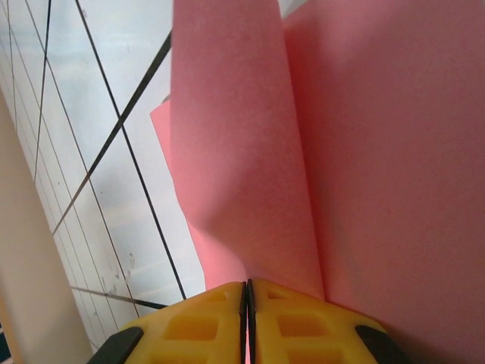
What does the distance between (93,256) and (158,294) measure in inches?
6.36

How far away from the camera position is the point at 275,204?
75mm

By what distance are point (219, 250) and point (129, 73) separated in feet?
0.278

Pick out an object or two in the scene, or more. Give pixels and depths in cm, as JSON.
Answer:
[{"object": "pink paper", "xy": [341, 152], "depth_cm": 6.1}]

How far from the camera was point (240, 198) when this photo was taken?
0.081m

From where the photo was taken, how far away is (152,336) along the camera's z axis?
61 millimetres

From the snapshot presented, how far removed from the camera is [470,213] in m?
0.047

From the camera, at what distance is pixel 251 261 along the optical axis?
88 millimetres

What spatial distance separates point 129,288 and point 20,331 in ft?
1.532

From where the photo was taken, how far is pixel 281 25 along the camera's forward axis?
6.4 centimetres

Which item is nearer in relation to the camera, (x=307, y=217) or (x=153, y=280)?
(x=307, y=217)

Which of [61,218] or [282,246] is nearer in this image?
[282,246]

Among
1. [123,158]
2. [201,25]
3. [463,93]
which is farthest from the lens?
[123,158]

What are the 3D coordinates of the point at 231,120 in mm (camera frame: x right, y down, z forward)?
(-3, -16, 74)

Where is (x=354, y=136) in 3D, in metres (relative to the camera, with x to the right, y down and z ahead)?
(0.022, -0.010, 0.058)

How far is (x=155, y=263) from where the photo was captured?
16.4 centimetres

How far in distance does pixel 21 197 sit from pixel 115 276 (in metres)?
0.454

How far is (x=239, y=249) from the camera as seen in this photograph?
9.0 centimetres
